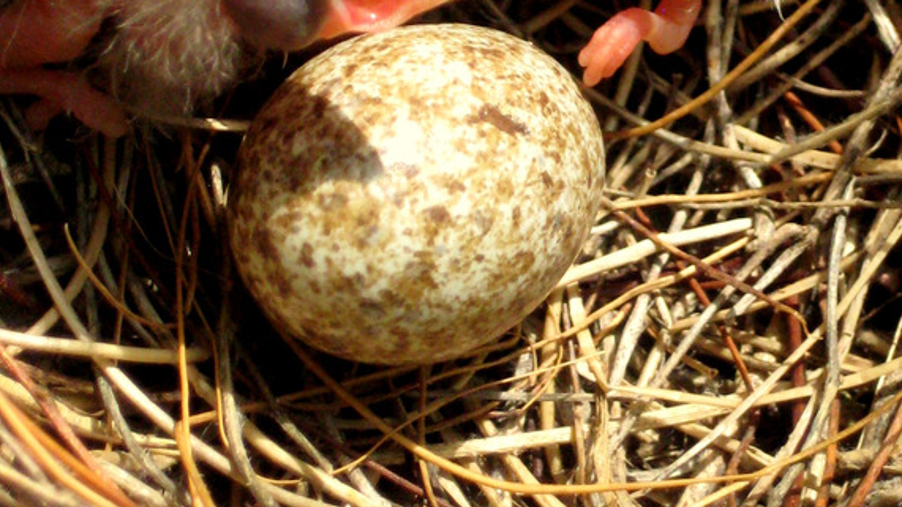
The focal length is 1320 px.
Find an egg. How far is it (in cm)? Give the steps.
Location: (414, 193)
Edge pixels: (244, 281), (585, 105)
Span in pixels = sqrt((585 - 244)^2 + (281 - 105)^2) = 384 px
Real span: about 2.2 cm
Distance from the camera = focal length * real span / span in pixels = 1320 * 2.2 / 384 = 7.6 cm
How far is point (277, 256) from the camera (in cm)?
7.6
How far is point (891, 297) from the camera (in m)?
0.094
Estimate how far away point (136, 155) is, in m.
0.087
